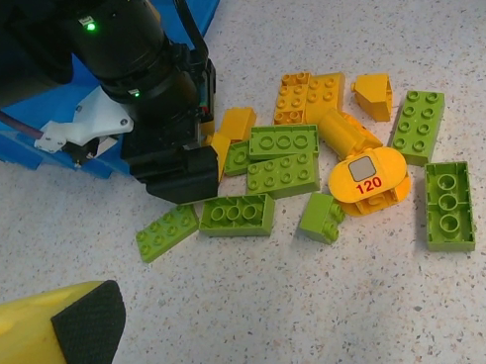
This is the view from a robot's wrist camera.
If this photo were mirrored horizontally, which would appear on the left, the small green lego located at x=323, y=216 or the green brick located at x=170, y=228? the small green lego
Counting pixel columns from the left edge, does the green brick located at x=170, y=228 come before the middle column? yes
